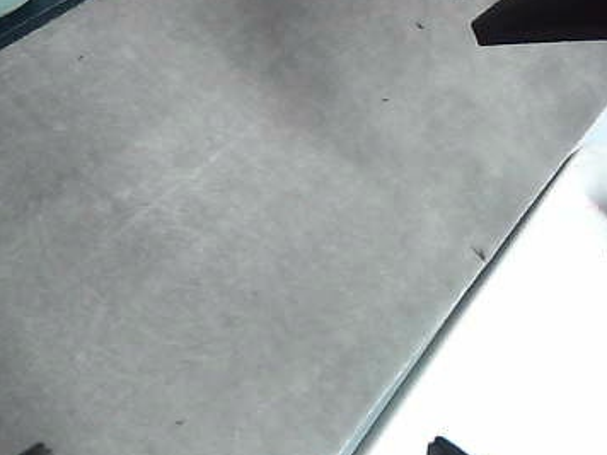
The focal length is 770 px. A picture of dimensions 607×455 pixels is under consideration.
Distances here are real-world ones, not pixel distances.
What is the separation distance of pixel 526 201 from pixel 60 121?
0.279 meters

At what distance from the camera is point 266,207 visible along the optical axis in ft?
1.305

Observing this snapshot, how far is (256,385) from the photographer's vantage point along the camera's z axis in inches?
13.74

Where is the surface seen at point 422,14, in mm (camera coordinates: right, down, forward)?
(76, -138, 523)

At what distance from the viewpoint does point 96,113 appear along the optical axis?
378 millimetres

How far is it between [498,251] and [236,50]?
0.190 meters

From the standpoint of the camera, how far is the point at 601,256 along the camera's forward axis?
1.609 ft

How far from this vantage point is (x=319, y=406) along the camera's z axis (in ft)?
1.178

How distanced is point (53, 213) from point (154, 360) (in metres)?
0.081

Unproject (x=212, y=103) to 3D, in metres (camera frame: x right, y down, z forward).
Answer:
(-0.048, -0.066, 0.413)

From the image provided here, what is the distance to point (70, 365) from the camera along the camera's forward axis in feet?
1.036

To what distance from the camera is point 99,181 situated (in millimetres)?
361

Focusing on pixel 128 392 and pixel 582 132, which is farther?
pixel 582 132

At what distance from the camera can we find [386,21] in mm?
504

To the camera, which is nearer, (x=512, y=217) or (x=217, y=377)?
(x=217, y=377)

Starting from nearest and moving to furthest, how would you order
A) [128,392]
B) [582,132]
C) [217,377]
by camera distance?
[128,392]
[217,377]
[582,132]

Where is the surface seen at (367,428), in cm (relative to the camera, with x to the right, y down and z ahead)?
(3.1, 9.7, 37.0)

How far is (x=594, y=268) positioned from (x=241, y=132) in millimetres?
232

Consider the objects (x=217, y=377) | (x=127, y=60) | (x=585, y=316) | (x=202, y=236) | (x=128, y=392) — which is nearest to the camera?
(x=128, y=392)

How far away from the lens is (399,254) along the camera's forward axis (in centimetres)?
42.3

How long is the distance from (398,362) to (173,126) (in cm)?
16.5

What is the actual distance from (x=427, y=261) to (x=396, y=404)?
0.284 ft

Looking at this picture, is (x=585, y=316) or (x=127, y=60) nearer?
(x=127, y=60)
